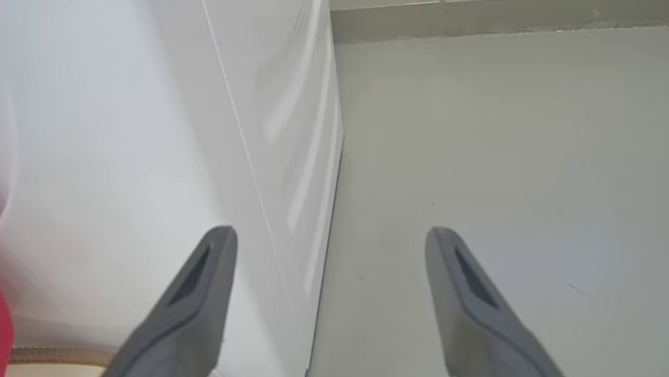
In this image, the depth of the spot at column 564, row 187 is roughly 610 mm.
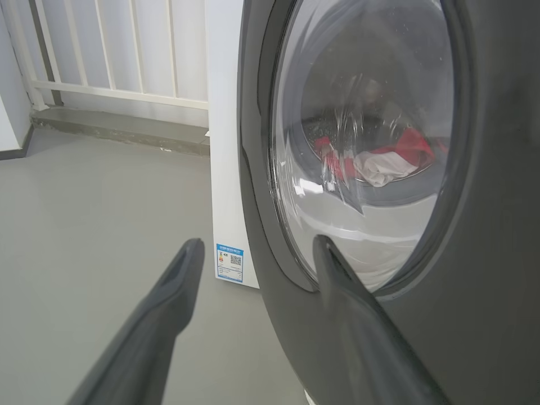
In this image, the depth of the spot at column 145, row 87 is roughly 1221 mm.
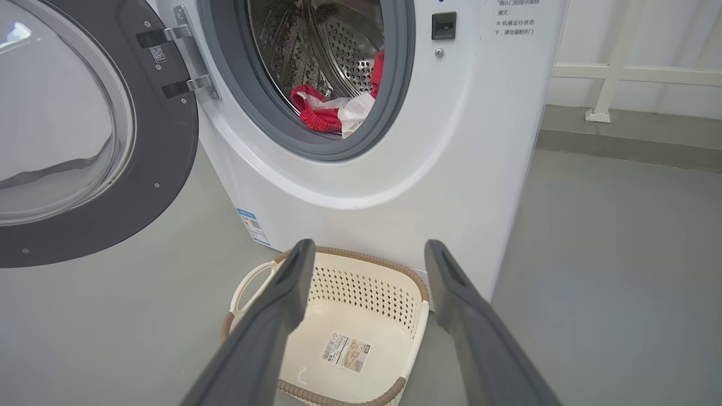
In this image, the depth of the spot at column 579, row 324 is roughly 457 mm.
